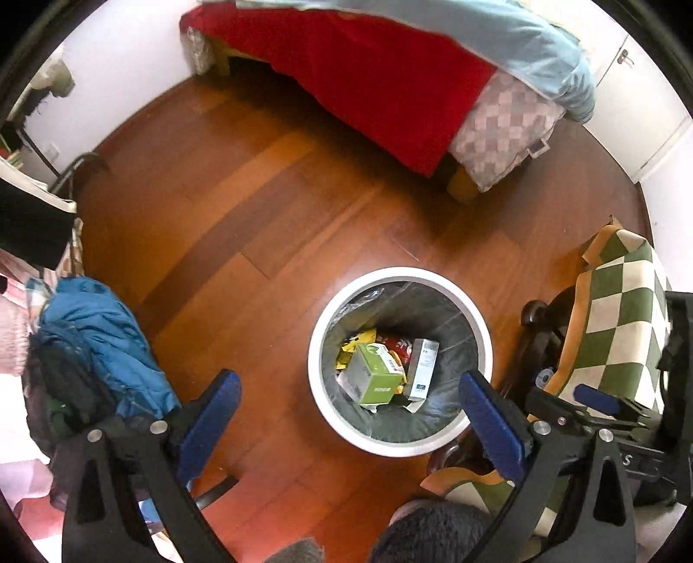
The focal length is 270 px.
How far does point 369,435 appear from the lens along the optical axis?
31.2 centimetres

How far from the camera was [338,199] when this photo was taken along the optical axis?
0.712 m

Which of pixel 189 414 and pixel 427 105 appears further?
pixel 427 105

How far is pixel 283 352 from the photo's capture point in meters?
0.576

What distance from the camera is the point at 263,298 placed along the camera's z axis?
0.610 meters

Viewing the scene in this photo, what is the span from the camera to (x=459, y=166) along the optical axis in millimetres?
647

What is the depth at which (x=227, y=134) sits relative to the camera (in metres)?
0.777

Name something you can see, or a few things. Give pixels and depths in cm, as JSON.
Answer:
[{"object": "bin", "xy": [400, 438], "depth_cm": 32.4}]

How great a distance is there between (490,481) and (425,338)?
0.275 metres

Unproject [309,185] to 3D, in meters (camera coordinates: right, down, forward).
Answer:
(-0.116, -0.315, 0.721)

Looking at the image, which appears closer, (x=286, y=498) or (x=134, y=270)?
(x=286, y=498)

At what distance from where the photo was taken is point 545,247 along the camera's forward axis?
74.2cm

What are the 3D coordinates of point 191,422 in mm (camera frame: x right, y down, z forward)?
(-56, 45, 73)

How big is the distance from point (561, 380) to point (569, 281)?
59.7 centimetres

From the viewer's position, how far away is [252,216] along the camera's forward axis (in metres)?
0.676

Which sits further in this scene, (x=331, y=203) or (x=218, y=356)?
(x=331, y=203)

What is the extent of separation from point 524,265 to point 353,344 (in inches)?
24.35

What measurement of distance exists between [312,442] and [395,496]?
0.805ft
